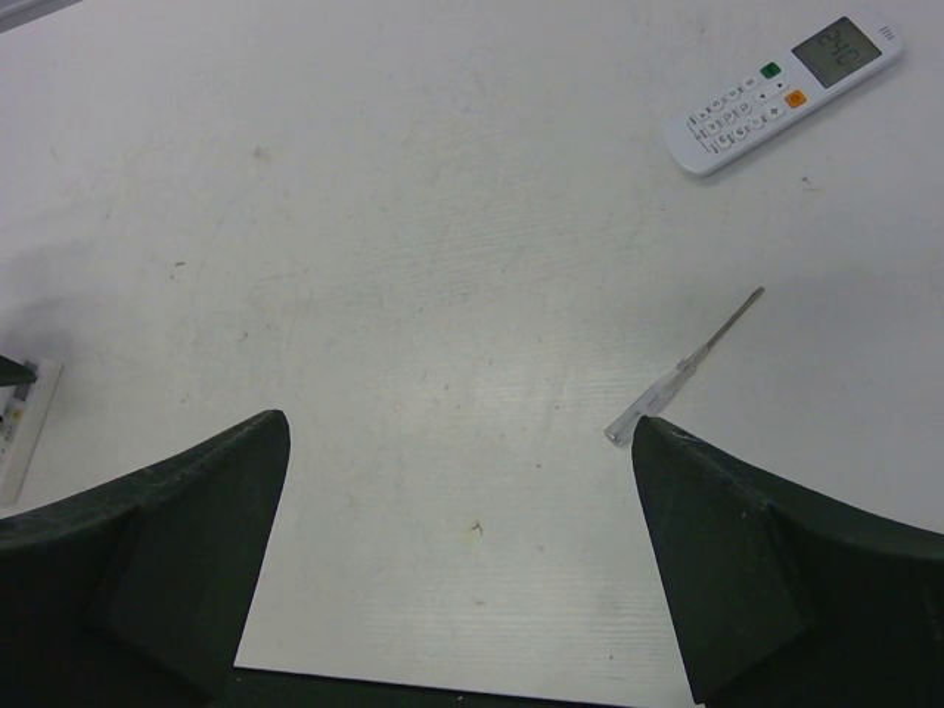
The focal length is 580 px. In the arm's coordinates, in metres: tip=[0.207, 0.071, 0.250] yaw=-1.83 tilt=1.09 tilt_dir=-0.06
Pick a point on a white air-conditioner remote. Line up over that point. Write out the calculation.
White air-conditioner remote: pixel (804, 77)
Where the gripper would land: (599, 448)
Offset right in the picture ~ 0.139 m
Offset up in the picture ~ 0.225 m
Picture right, in the arm's axes = (cos(yaw), sin(yaw)) = (cos(-1.83), sin(-1.83)) = (-0.256, -0.967)
Picture up, in the arm's axes = (-sin(yaw), cos(yaw)) = (0.967, -0.256)
Move = offset right * picture right + offset up * picture up = 0.139 * (-0.256, -0.967) + 0.225 * (0.967, -0.256) = (0.182, -0.192) m
Target = tip + move = (0.207, 0.071) + (0.182, -0.192) = (0.389, -0.121) m
Length of the move = sqrt(0.182**2 + (-0.192)**2) = 0.265 m
Lined up already (within 0.02 m)? 0.265 >= 0.02, so no
